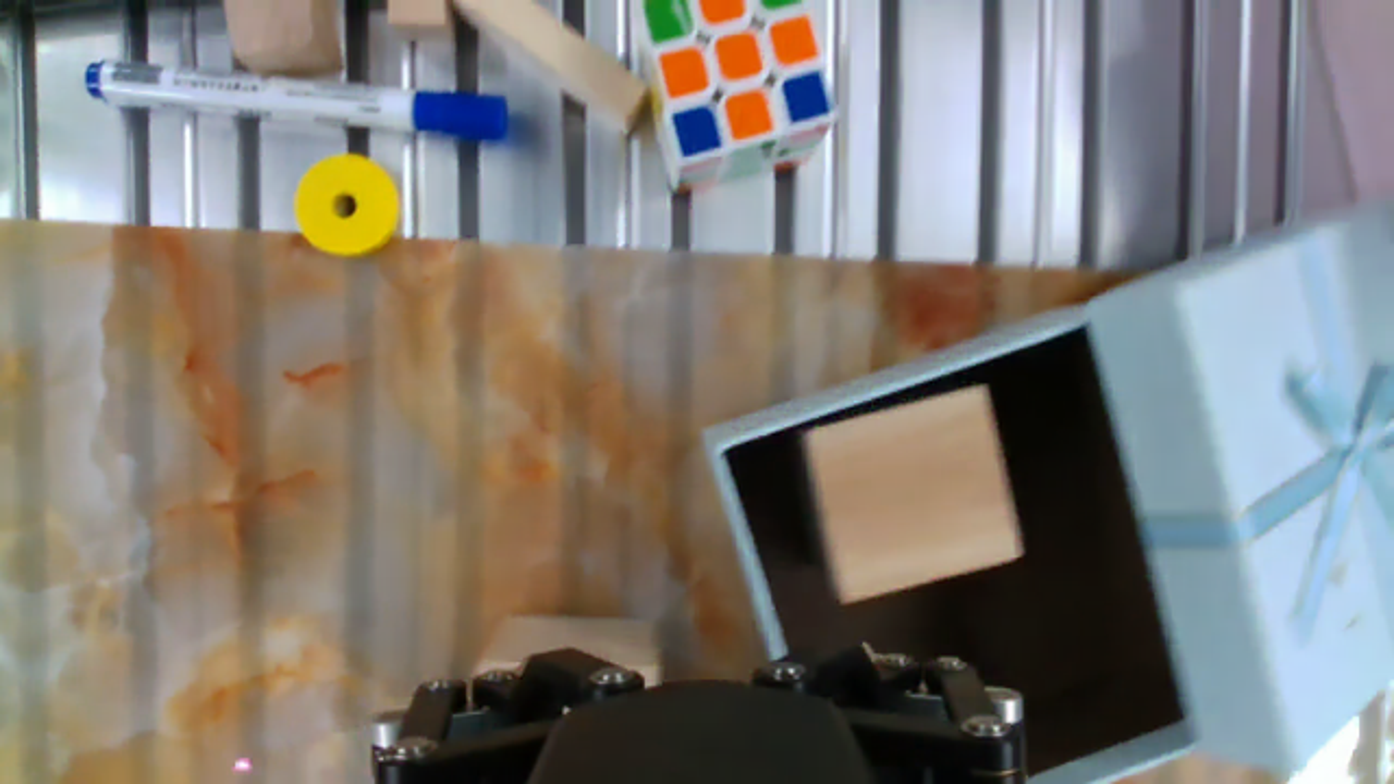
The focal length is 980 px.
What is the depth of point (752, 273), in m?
0.38
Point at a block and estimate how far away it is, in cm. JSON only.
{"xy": [911, 488], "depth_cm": 32.1}
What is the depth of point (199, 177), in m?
0.36
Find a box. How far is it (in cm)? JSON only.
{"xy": [1183, 445], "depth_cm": 29.7}
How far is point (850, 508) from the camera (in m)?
0.32
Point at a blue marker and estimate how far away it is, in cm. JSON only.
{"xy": [462, 116], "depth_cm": 35.2}
